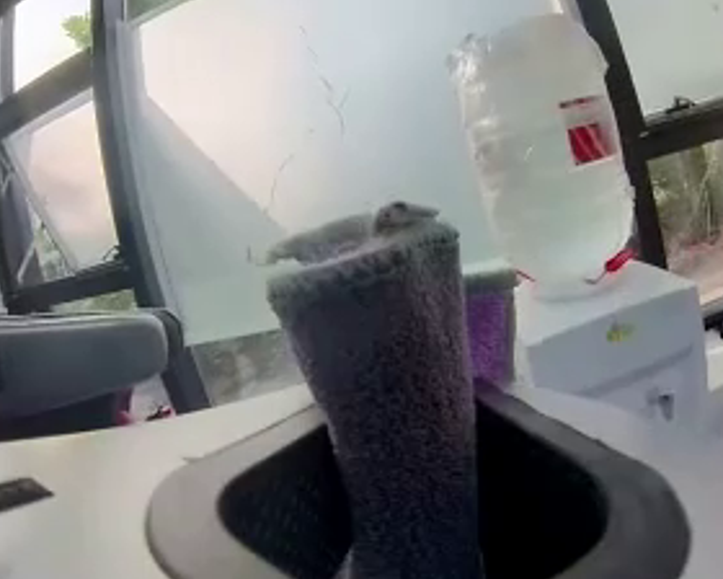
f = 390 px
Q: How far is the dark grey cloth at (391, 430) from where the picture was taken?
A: ~3.0 inches.
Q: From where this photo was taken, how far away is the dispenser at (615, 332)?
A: ~20.6 inches.
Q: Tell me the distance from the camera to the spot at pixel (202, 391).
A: ~61.7 inches.
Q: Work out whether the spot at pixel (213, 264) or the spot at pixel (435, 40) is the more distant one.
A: The spot at pixel (213, 264).
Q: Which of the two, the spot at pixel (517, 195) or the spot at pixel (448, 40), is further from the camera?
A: The spot at pixel (448, 40).
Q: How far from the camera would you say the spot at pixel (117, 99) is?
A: ~50.2 inches.
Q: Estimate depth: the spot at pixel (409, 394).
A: ~2.9 inches.
